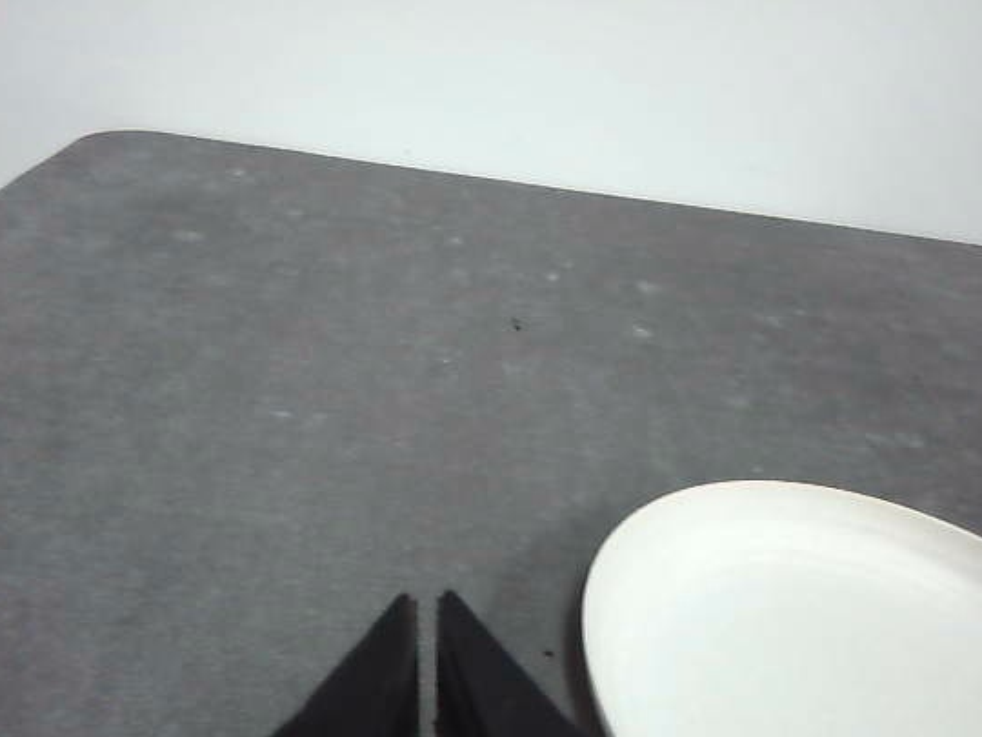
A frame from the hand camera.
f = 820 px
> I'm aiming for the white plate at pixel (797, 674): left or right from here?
Right
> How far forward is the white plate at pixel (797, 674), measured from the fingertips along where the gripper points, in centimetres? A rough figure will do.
Around 13 centimeters
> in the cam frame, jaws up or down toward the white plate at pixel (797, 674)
Down
